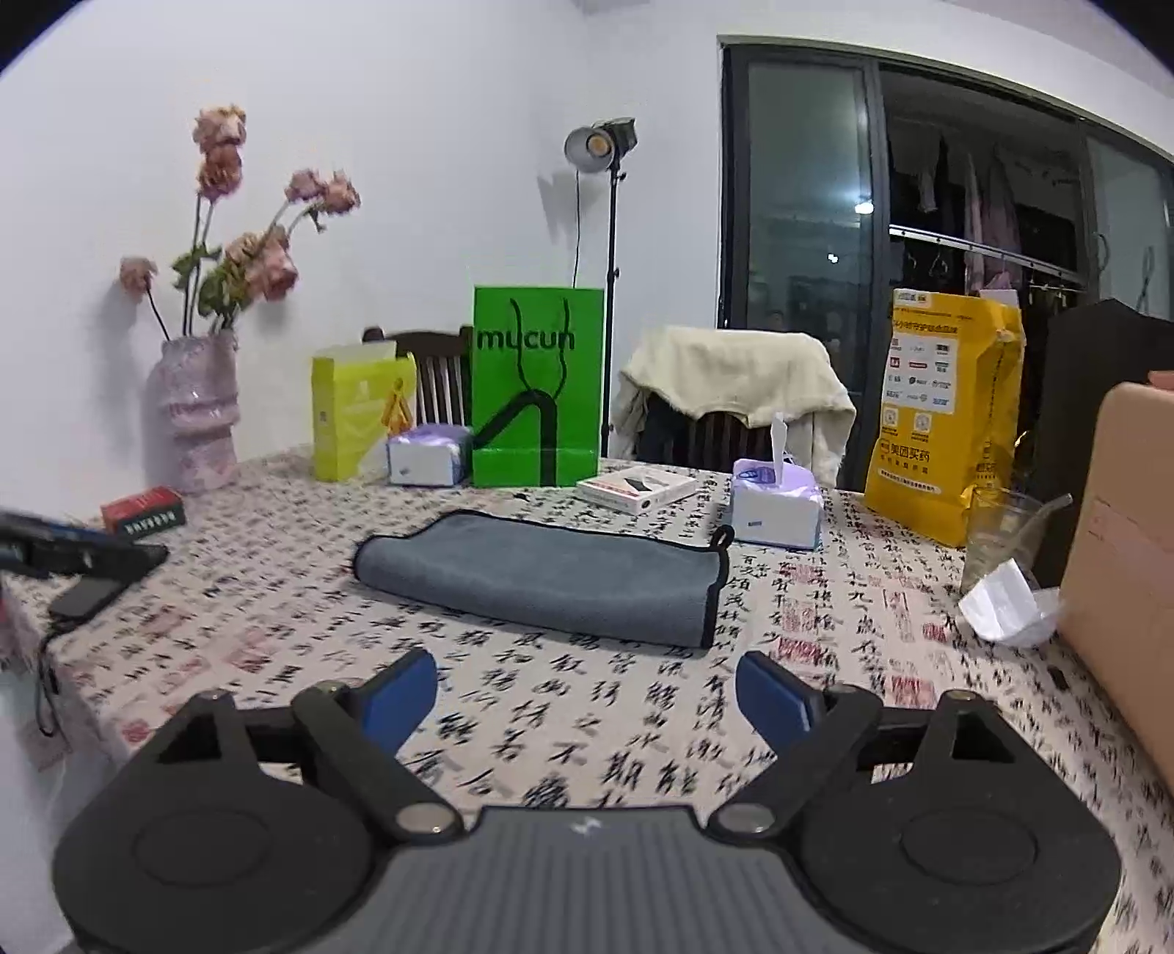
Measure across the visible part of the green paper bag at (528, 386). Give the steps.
True size ~ 16.9 cm
Endpoints: (472, 386), (601, 388)
Size in pixels = sqrt((601 - 472)**2 + (388 - 386)**2) = 129 px
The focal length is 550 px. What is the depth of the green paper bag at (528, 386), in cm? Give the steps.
Distance from the camera = focal length * true size / size in pixels = 550 * 16.9 / 129 = 72.1 cm
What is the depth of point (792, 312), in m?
1.962
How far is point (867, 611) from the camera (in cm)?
41.2
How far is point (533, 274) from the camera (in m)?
1.753
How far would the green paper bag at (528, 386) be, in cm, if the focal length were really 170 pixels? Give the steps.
Distance from the camera = focal length * true size / size in pixels = 170 * 16.9 / 129 = 22.3 cm
